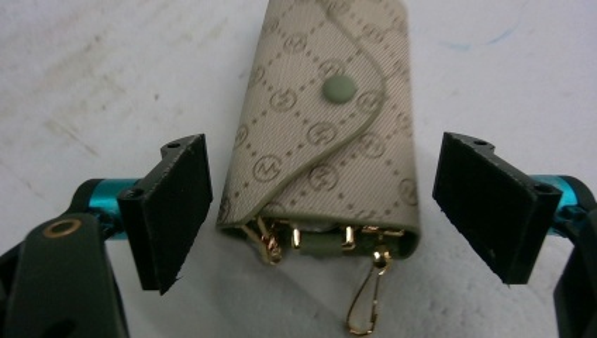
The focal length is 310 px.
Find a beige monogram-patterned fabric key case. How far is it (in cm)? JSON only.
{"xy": [320, 197], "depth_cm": 8.5}
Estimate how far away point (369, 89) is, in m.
0.09
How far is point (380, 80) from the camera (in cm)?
9.6
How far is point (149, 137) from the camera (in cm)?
11.9
